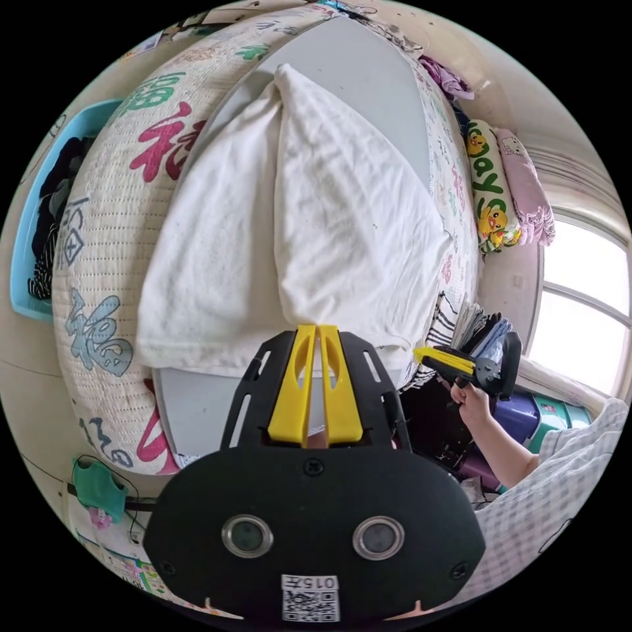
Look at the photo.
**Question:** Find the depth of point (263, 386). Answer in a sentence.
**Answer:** The distance between the lens and point (263, 386) is 7.8 cm.

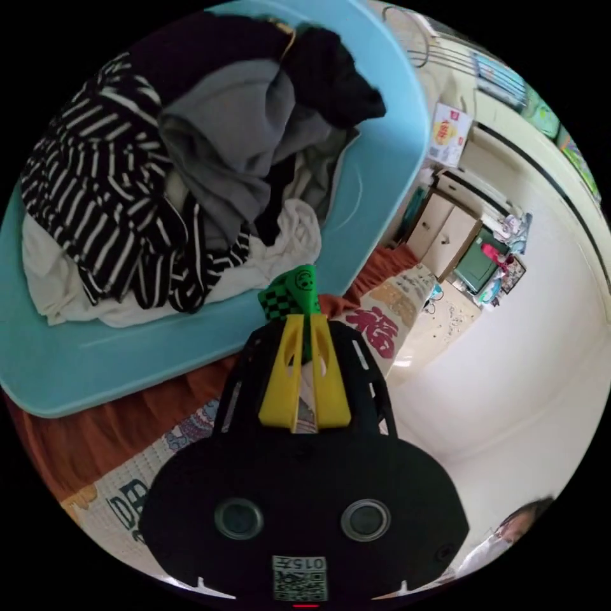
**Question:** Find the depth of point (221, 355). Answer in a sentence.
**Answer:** The distance between the lens and point (221, 355) is 18.8 cm.

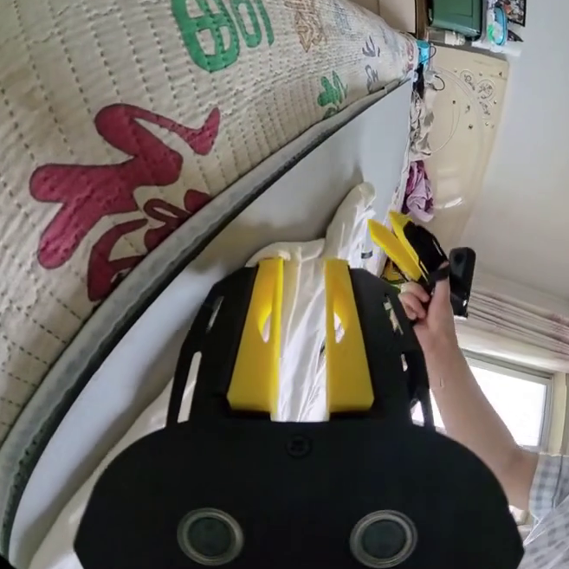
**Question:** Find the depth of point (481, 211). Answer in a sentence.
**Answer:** The distance between the lens and point (481, 211) is 142.2 cm.

